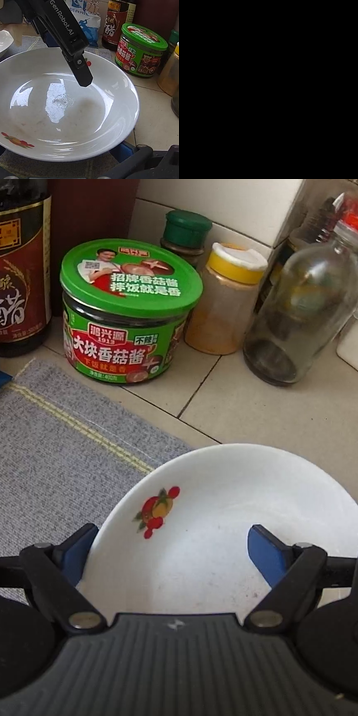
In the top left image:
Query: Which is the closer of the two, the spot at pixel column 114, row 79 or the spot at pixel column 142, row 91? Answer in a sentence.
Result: The closer one is the spot at pixel column 114, row 79.
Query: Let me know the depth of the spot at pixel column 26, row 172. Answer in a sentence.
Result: Its depth is about 12.1 cm.
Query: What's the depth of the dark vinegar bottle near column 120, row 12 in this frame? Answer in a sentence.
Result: Its depth is about 31.6 cm.
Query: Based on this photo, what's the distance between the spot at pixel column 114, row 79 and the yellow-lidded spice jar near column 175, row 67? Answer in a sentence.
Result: The distance is about 15.3 cm.
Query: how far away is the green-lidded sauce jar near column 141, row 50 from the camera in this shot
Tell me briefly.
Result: About 26.7 cm from the camera.
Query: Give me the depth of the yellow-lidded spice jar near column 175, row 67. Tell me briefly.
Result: Around 25.9 cm.
